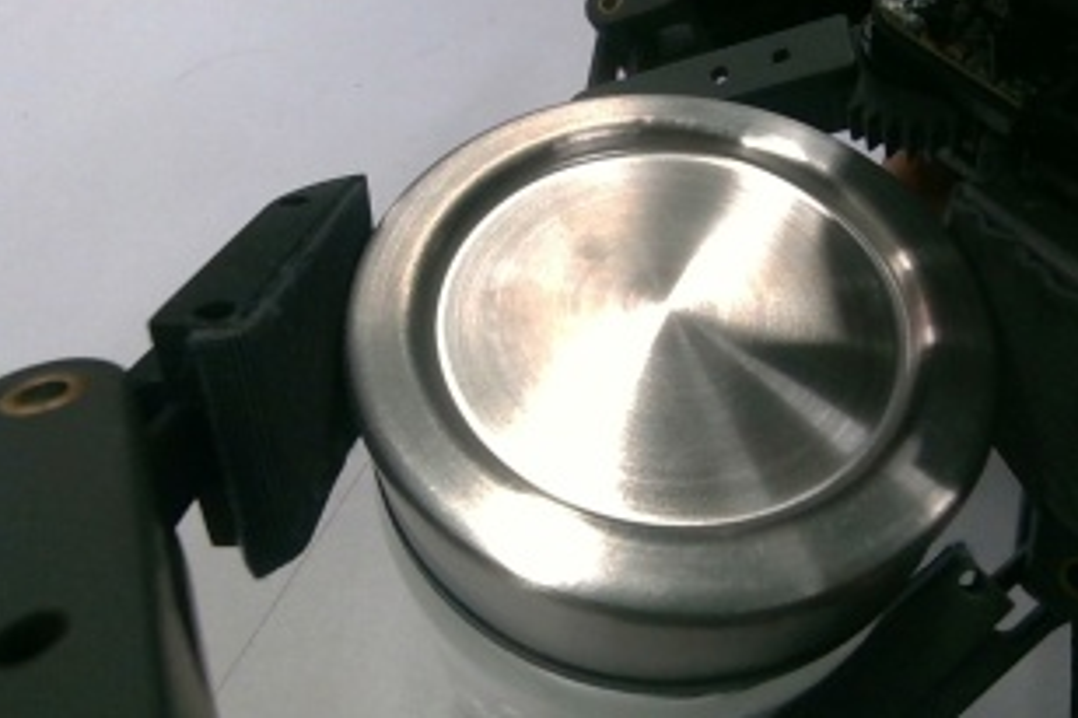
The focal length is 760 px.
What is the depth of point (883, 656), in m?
0.095
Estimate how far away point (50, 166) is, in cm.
28.7
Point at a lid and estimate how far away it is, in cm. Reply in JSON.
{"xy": [666, 344], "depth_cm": 8.4}
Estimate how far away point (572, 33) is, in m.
0.363
